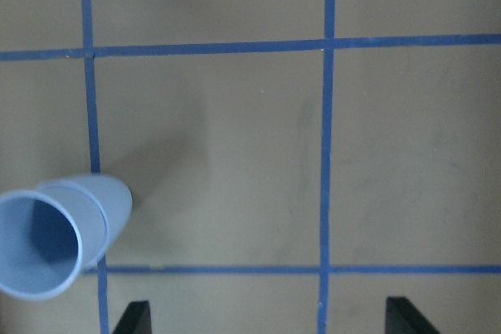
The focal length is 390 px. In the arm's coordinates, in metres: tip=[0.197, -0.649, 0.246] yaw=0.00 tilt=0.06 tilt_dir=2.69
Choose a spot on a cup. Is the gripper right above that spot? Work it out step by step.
Cup: pixel (39, 235)
Where the gripper would land: (261, 202)
Gap right in the picture: about -0.196 m
Gap up in the picture: about -0.011 m
Picture right, in the arm's axes = (cos(yaw), sin(yaw)) = (cos(0.00), sin(0.00)) = (1.000, 0.000)
Picture up, in the arm's axes = (-sin(yaw), cos(yaw)) = (0.000, 1.000)
Move = gap right * picture right + gap up * picture up = -0.196 * (1.000, 0.000) + (-0.011) * (0.000, 1.000) = (-0.196, -0.011) m
Target = tip + move = (0.197, -0.649) + (-0.196, -0.011) = (0.001, -0.660) m
Distance to move = sqrt((-0.196)^2 + (-0.011)^2) = 0.196 m
Lined up (within 0.02 m)? 0.196 >= 0.02, so no
